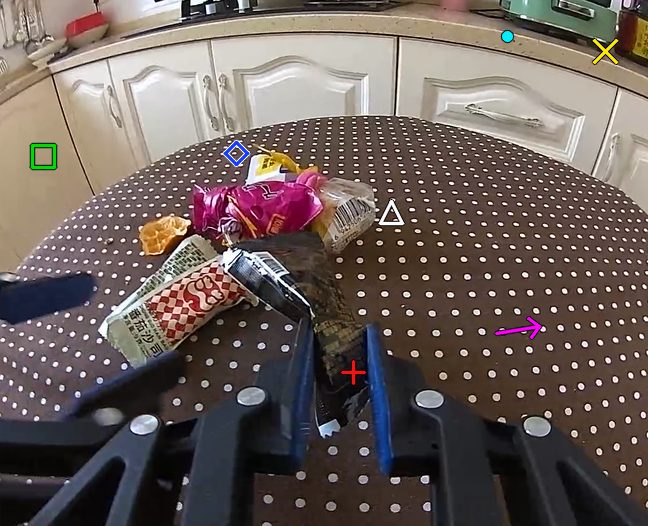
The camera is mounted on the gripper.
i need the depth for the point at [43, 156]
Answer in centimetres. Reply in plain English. 94.5 cm from the camera.
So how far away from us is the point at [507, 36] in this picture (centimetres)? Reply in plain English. 41.8 cm, roughly.
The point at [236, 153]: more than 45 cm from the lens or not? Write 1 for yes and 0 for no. 0
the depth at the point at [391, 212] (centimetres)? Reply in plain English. Its depth is about 22.3 cm.
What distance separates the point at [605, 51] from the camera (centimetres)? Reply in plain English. It's about 45.7 cm away.
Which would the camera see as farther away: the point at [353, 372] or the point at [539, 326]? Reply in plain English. Farther: the point at [539, 326]
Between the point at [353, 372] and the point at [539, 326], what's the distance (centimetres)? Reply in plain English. Roughly 10.8 cm in a straight line.
